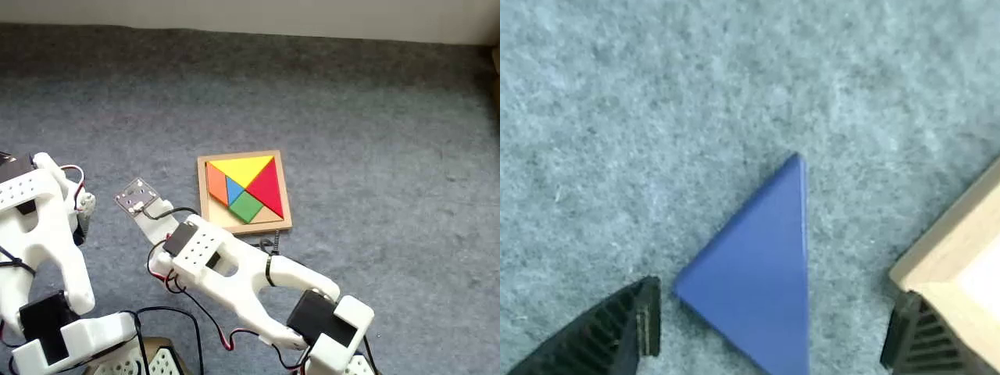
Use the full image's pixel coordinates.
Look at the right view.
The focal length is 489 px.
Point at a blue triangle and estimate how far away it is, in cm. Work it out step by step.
Location: (761, 269)
Opposite edges: (674, 281), (807, 279)
Span in the image = √((807 − 674)² + (281 − 279)²) = 133 px
True span ≈ 3.3 cm
Distance from the camera = focal length × true span ÷ span in the image = 489 × 3.3 ÷ 133 = 12.1 cm
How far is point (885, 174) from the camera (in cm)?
12.4
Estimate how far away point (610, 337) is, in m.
0.103
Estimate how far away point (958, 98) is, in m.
0.120
